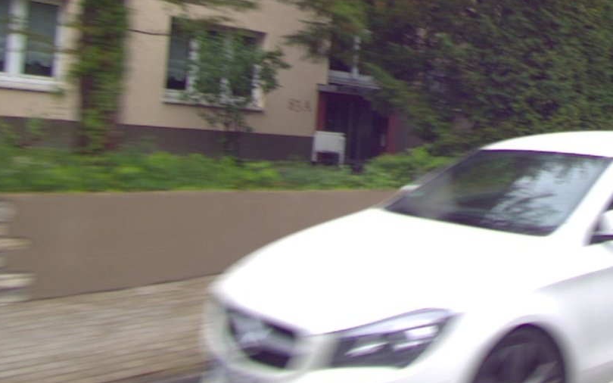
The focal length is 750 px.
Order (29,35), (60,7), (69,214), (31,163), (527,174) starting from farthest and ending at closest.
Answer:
(60,7) → (31,163) → (29,35) → (69,214) → (527,174)

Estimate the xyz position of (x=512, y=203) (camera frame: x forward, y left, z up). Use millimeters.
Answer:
(5280, -1487, -89)

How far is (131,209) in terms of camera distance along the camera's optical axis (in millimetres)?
6026

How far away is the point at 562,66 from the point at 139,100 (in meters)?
7.41

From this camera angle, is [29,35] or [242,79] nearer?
[29,35]

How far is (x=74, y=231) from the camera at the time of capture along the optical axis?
5.81 meters

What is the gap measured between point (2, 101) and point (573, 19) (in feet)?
27.3

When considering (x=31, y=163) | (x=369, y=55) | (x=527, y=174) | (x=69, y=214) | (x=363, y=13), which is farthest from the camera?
(x=369, y=55)

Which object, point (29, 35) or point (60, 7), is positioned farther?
point (60, 7)

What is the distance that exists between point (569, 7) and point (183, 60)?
6.87m

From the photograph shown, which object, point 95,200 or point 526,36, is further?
point 526,36

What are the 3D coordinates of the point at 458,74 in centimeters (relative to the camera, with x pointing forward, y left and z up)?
(877, -183, 133)

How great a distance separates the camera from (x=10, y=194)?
5.63 meters

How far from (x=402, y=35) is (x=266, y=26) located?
16.1ft

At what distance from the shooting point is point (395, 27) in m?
9.71

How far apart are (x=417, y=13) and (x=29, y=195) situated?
15.9 feet

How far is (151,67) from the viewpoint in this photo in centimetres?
1316

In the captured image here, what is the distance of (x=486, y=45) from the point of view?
8.56m

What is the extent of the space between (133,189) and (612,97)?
6307 millimetres

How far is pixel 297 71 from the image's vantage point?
1480 cm

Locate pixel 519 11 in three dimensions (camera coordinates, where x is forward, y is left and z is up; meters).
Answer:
(8.13, -2.41, 1.95)

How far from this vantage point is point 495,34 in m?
8.46

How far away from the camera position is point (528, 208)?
5293mm
